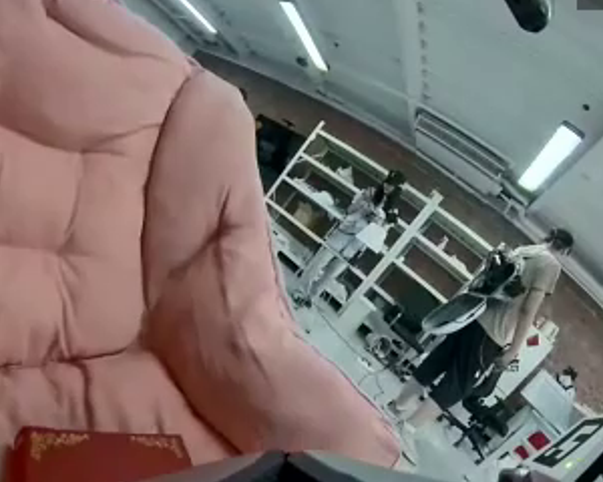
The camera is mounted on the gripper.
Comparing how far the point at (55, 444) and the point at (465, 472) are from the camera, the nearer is the point at (55, 444).
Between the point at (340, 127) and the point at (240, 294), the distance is 465 cm.
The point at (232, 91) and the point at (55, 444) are 61 cm apart.
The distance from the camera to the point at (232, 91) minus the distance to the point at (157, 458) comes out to 34 cm.
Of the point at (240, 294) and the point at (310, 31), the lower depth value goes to the point at (240, 294).
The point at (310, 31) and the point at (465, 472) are 534 cm apart.
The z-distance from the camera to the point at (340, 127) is 463 cm.
